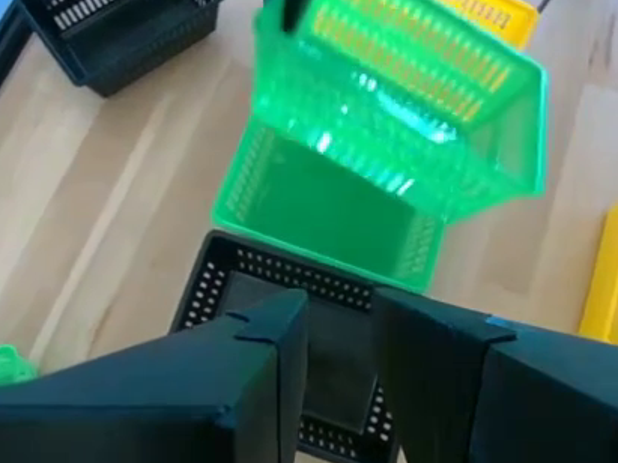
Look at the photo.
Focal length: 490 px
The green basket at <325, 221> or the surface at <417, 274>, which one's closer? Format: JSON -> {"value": "surface at <417, 274>"}
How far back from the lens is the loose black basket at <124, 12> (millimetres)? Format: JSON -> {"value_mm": 489}
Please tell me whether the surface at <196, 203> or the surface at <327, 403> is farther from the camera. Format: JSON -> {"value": "surface at <196, 203>"}
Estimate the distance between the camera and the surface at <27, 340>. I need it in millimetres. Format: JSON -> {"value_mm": 395}
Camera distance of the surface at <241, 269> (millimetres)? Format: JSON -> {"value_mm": 370}
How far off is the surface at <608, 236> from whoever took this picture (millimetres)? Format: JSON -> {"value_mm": 449}
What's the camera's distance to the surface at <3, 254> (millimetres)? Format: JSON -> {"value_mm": 412}
